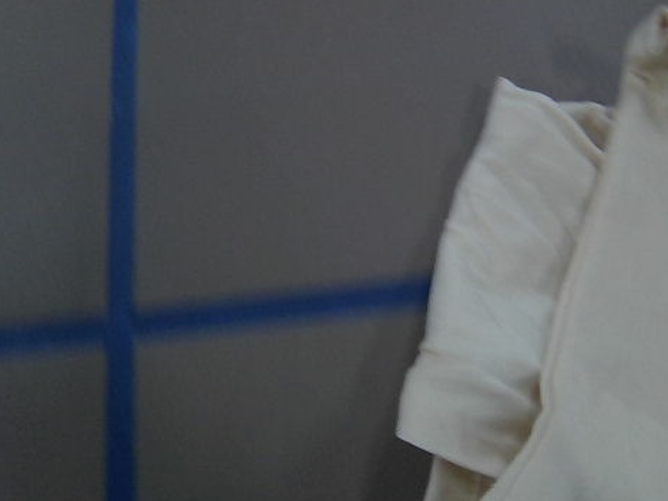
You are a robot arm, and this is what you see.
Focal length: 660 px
1. Quick sanity check: the surface at (469, 117) more than 400 millimetres out from the camera? (Y/N)
N
2. Depth of the surface at (289, 242) from the viewer?
about 233 millimetres
3. Quick check: how far is the surface at (9, 133) from the surface at (365, 244)?
about 136 millimetres
4. In this picture, how far from the camera is the surface at (473, 91)?
about 247 millimetres
5. From the camera, how far is the surface at (365, 244)?
about 231 millimetres
6. From the camera, how far is the surface at (188, 111)?
about 251 millimetres
7. What's the camera's distance to the surface at (9, 133)?
about 248 millimetres
